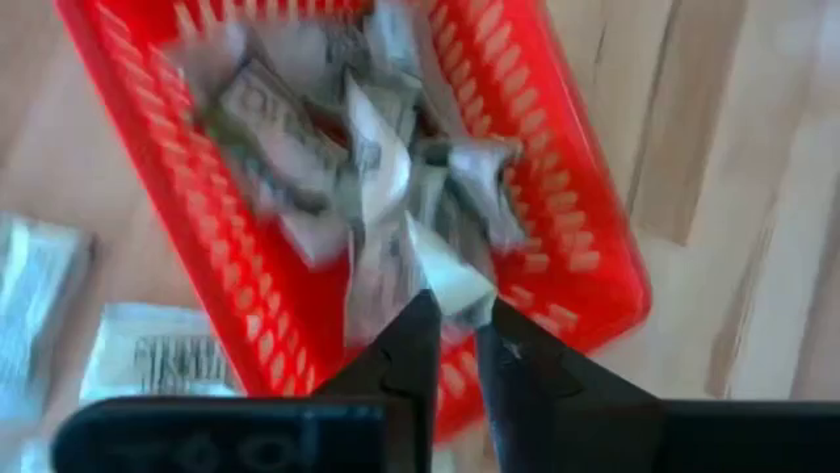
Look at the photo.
Prompt: If I flick the basket seen at (572, 281) sideways toward whichever left-or-right border of the image is farthest, does it go right or left?
Response: Left

Prompt: If you swept your gaze across the photo from one side edge to the other, which edge, left or right, should you start from to reach the packet seen at (45, 250) as late as possible?
Response: Right

